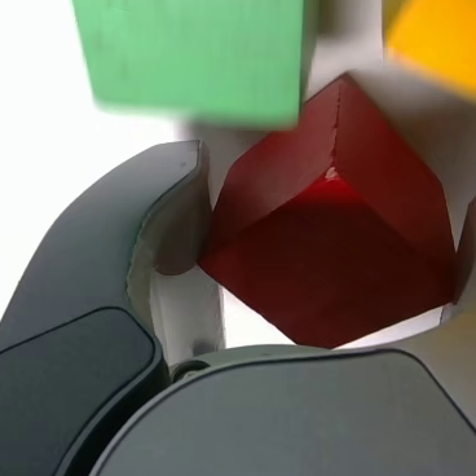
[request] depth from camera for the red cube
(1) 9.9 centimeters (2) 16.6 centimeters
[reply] (1)
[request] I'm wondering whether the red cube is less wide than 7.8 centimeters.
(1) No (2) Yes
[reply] (2)
